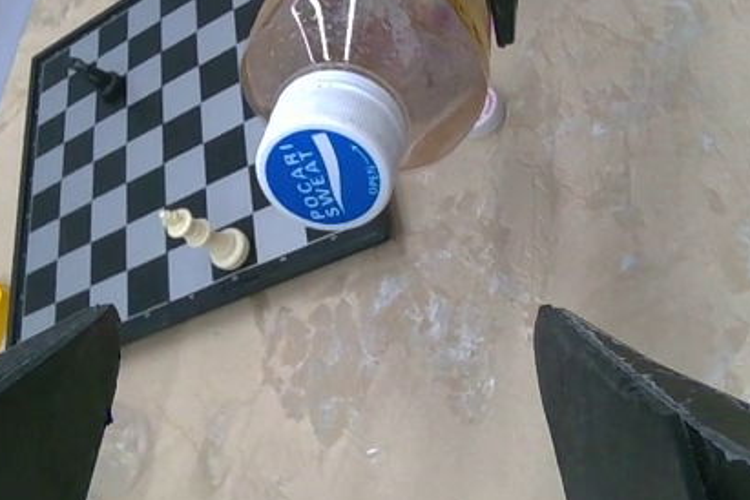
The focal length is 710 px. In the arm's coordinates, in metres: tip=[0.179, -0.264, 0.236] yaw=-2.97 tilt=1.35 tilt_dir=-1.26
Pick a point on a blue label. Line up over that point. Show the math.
Blue label: at (322, 176)
Where the gripper would land: (597, 457)
Error right in the image ≈ 0.007 m (measured in the arm's xy plane; from this camera angle, the point appears left of the landing spot)
Error up in the image ≈ 0.028 m
Image right, in the arm's axes = (cos(yaw), sin(yaw)) = (cos(-2.97), sin(-2.97)) = (-0.985, -0.171)
Image up, in the arm's axes = (-sin(yaw), cos(yaw)) = (0.171, -0.985)
Move = error right × image right + error up × image up = 0.007 × (-0.985, -0.171) + 0.028 × (0.171, -0.985) = (-0.002, -0.029) m
Goal = tip + move = (0.179, -0.264) + (-0.002, -0.029) = (0.177, -0.293) m
Length of the move = √((-0.002)² + (-0.029)²) = 0.029 m
Lined up to begin with (within 0.02 m)? 0.029 ≥ 0.02, so no
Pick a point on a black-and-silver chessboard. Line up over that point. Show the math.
Black-and-silver chessboard: at (176, 145)
Where the gripper would land: (597, 457)
Error right in the image ≈ -0.254 m
Error up in the image ≈ 0.228 m
Image right, in the arm's axes = (cos(yaw), sin(yaw)) = (cos(-2.97), sin(-2.97)) = (-0.985, -0.171)
Image up, in the arm's axes = (-sin(yaw), cos(yaw)) = (0.171, -0.985)
Move = error right × image right + error up × image up = -0.254 × (-0.985, -0.171) + 0.228 × (0.171, -0.985) = (0.289, -0.181) m
Goal = tip + move = (0.179, -0.264) + (0.289, -0.181) = (0.468, -0.445) m
Length of the move = √(0.289² + (-0.181)²) = 0.341 m
Lined up to begin with (within 0.02 m)? 0.341 ≥ 0.02, so no
